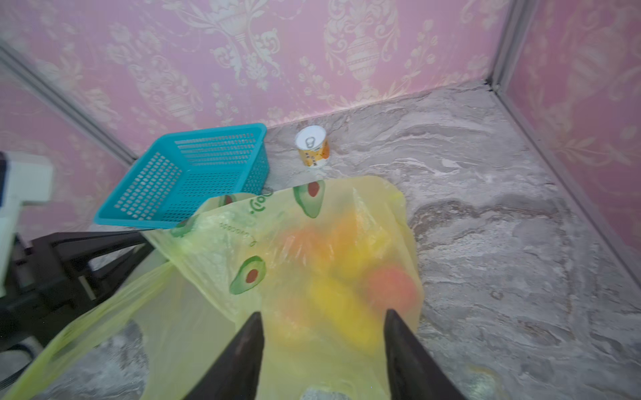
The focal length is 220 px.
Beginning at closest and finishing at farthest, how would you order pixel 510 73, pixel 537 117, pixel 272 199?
pixel 272 199 → pixel 537 117 → pixel 510 73

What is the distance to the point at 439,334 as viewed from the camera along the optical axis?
0.301m

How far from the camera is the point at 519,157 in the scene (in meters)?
0.415

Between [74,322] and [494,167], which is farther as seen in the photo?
[494,167]

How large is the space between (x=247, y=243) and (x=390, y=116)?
478 millimetres

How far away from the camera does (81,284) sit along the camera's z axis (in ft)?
0.631

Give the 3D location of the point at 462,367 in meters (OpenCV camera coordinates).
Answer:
(0.173, 0.200, 0.277)

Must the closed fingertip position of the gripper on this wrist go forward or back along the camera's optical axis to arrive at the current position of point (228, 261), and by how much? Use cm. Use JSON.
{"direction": "forward", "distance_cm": 15.0}

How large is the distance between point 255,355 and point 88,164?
0.992m

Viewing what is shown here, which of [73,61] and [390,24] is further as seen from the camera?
[73,61]

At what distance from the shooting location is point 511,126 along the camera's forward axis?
45.8 cm

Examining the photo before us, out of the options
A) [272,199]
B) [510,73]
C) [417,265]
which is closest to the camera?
[272,199]

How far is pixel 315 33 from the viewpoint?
52.6 cm

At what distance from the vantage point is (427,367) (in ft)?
0.213

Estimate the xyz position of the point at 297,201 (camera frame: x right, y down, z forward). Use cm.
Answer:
(-3.1, 0.8, 27.7)

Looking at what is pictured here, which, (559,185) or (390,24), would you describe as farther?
(390,24)

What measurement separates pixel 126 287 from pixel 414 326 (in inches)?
12.39

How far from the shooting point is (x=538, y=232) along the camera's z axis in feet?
1.111

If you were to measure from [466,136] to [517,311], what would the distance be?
32.0 cm

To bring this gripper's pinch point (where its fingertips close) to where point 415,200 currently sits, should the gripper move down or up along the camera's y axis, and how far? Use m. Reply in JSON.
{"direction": "up", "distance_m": 0.041}

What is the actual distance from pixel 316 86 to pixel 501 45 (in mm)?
445

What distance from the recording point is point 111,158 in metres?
0.795

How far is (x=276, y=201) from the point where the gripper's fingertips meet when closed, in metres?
0.192

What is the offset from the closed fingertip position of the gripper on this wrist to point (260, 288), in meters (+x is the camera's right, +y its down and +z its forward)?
(-0.064, 0.042, 0.143)

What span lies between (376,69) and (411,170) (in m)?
0.288

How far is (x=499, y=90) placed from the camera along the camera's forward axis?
22.28 inches

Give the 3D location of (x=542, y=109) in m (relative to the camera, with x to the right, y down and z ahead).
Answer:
(0.455, -0.166, 0.465)
